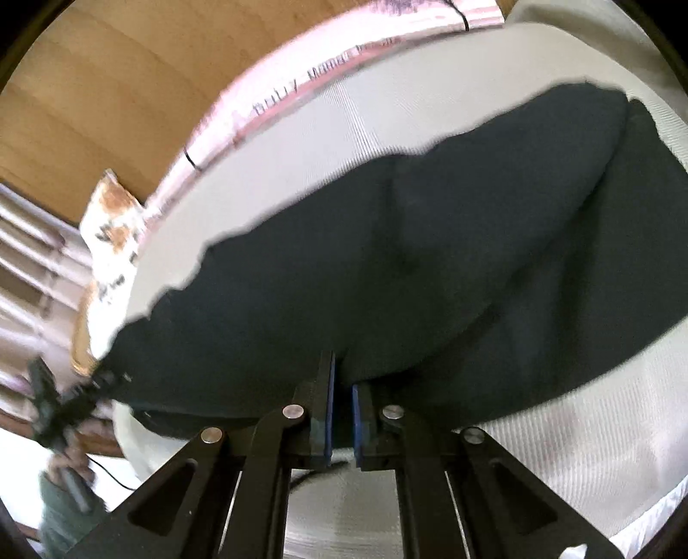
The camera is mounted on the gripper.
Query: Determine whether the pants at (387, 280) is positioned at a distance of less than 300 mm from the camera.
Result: yes
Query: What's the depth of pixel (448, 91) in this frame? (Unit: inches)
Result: about 8.3 in
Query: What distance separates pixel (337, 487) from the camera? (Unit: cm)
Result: about 13.7 cm
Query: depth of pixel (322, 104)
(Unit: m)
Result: about 0.326 m
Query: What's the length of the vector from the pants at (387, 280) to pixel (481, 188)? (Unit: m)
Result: about 0.085 m
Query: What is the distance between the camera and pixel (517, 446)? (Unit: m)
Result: about 0.098 m
